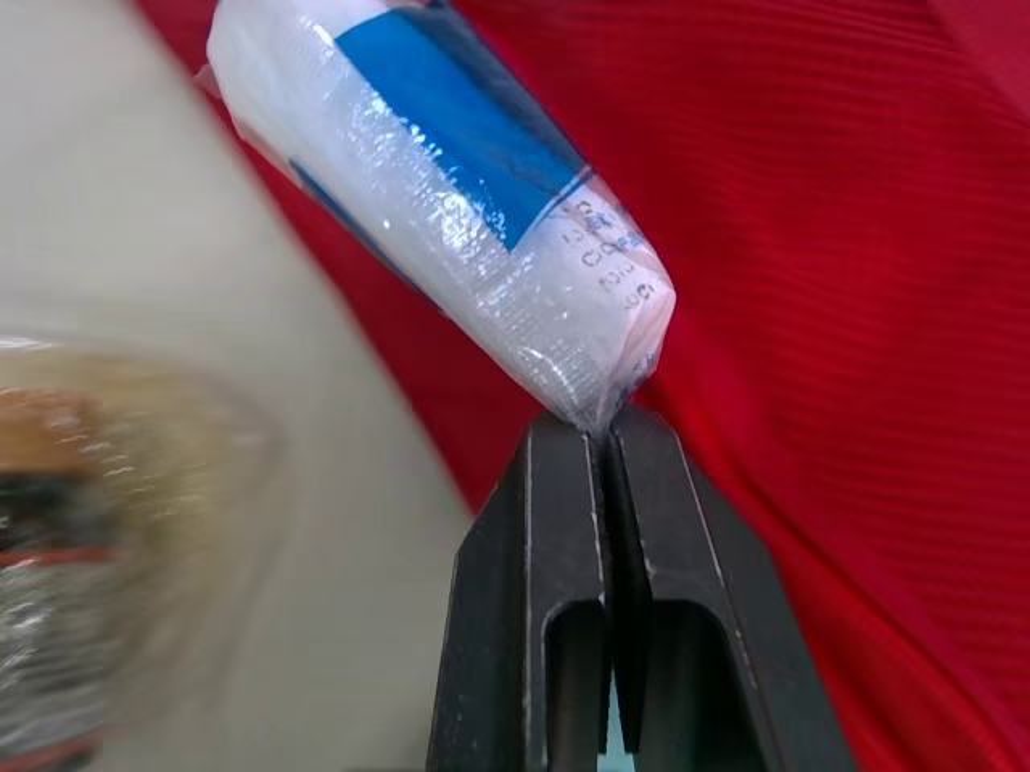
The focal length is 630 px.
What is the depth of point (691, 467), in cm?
7.2
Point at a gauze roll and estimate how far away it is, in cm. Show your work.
Position in the image: (395, 119)
Opposite edges: (375, 253), (525, 93)
Size in the image = sqrt((525 - 375)^2 + (253 - 93)^2) = 219 px
True size: about 3.2 cm
Depth = focal length * true size / size in the image = 630 * 3.2 / 219 = 9.2 cm
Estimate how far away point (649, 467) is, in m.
0.071
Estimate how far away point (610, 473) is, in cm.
7.6
